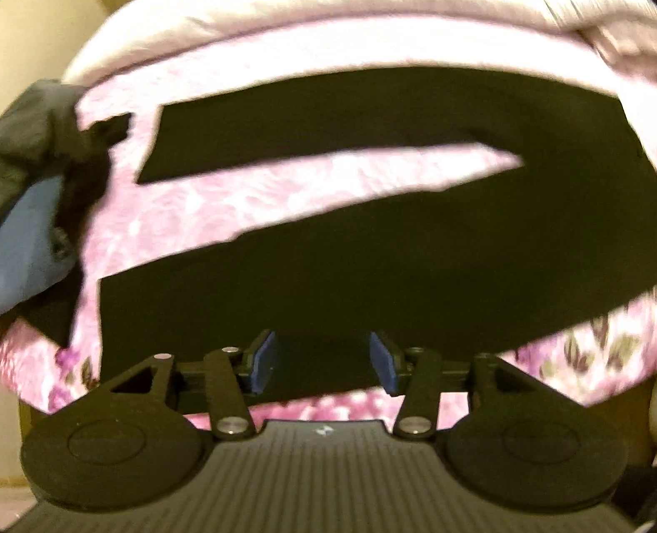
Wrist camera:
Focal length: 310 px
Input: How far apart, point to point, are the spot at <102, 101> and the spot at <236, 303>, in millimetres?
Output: 764
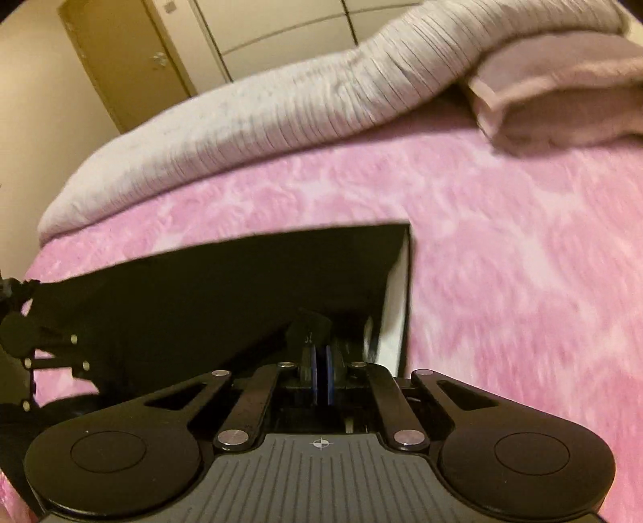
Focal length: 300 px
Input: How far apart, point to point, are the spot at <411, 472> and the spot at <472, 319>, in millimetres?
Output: 198
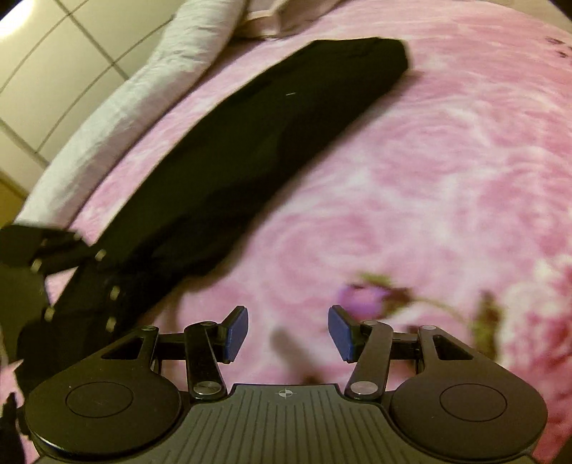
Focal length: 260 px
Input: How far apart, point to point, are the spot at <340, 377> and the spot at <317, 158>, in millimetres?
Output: 183
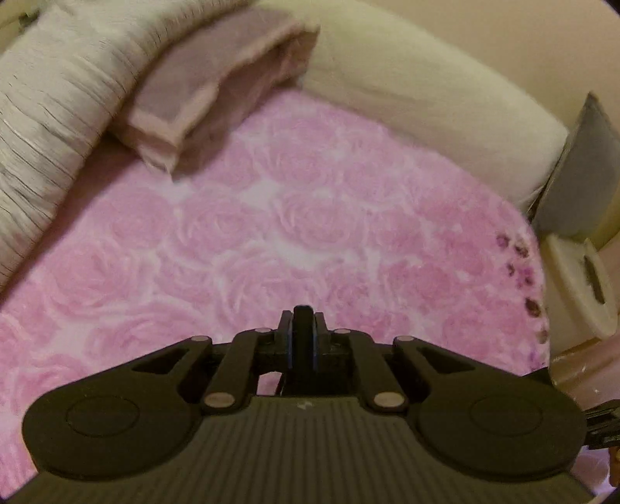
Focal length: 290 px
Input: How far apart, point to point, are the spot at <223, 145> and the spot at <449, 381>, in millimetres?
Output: 483
